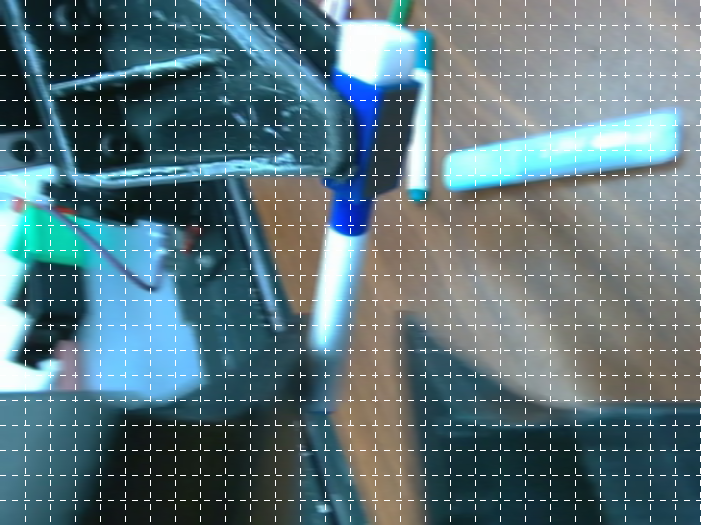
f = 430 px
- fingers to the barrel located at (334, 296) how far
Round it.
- 2 inches in a straight line.
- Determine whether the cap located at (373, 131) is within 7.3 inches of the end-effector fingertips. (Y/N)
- Y
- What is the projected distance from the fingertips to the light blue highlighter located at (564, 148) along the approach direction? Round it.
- Looks like 4 inches.
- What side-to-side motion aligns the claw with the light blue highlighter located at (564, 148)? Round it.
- Roughly 4 inches right for the light blue highlighter located at (564, 148).
